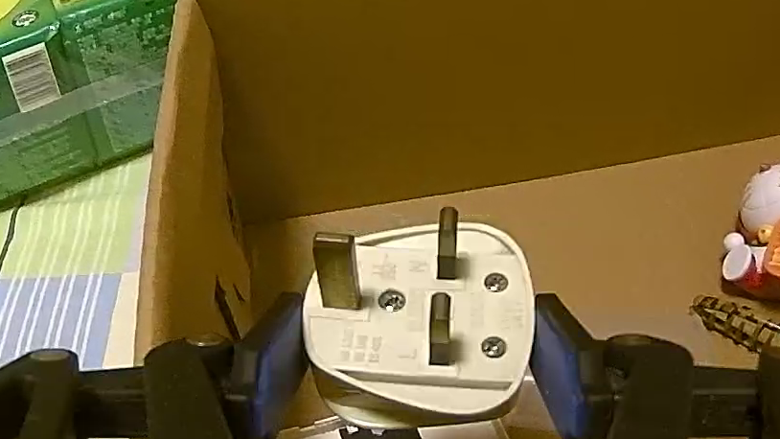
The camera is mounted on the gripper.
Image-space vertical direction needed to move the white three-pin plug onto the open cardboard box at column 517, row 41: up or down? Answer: up
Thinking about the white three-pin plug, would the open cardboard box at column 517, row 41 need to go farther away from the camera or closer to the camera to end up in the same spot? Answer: closer
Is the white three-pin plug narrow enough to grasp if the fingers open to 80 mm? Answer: yes
